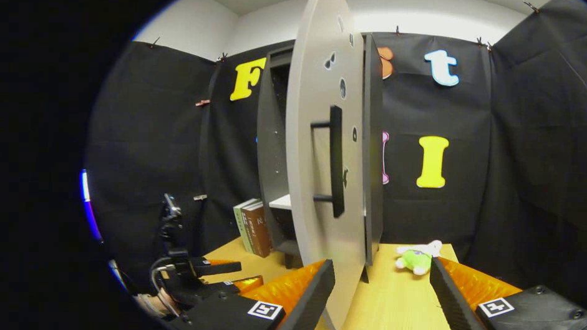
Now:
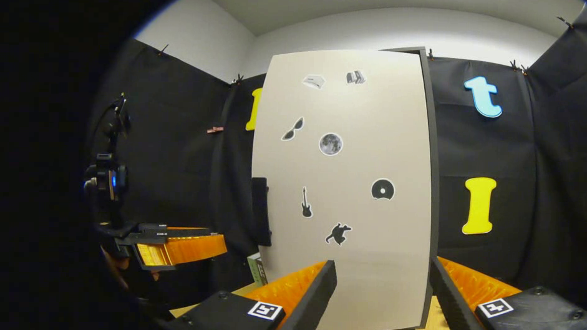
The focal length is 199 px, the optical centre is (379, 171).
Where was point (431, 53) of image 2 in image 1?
[398, 30]
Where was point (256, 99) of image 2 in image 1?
[239, 73]
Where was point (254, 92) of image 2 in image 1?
[238, 67]
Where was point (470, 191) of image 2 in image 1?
[423, 148]
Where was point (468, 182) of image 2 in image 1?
[421, 140]
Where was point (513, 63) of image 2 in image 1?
[478, 40]
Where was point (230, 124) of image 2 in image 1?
[216, 96]
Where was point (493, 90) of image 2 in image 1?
[452, 62]
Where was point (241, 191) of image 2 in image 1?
[227, 153]
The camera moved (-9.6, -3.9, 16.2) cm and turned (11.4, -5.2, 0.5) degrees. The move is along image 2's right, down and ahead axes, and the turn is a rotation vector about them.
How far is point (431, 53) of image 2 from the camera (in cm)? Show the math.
Same point in image 1: (398, 30)
Lens distortion: too large to triangulate
Estimated depth ≈ 93.7 cm
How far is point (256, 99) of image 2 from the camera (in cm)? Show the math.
Same point in image 1: (239, 73)
Lens distortion: too large to triangulate
Estimated depth ≈ 97.5 cm
